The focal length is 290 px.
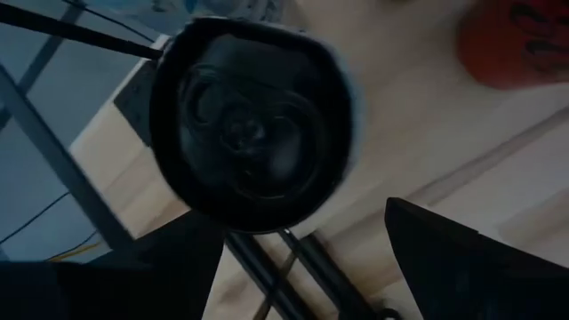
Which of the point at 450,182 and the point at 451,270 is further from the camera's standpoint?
the point at 450,182

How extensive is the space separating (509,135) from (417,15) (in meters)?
0.123

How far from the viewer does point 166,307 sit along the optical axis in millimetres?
61

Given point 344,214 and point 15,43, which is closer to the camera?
point 344,214

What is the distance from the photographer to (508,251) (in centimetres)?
6.6

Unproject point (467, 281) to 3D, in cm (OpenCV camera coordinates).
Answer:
(4.3, 2.8, 6.8)

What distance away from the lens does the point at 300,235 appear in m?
0.240

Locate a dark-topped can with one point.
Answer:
(253, 124)

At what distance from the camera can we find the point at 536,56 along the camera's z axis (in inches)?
4.53

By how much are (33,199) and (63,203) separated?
23.5 centimetres

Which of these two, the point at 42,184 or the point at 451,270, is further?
the point at 42,184

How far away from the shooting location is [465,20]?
176 millimetres

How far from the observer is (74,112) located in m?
1.432

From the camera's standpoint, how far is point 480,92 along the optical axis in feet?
0.611

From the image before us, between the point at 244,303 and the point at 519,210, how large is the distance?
0.917ft

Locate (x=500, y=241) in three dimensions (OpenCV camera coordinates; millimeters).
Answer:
(179, 66, 239)

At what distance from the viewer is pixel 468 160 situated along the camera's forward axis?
0.235m

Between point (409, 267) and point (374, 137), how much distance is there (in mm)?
131
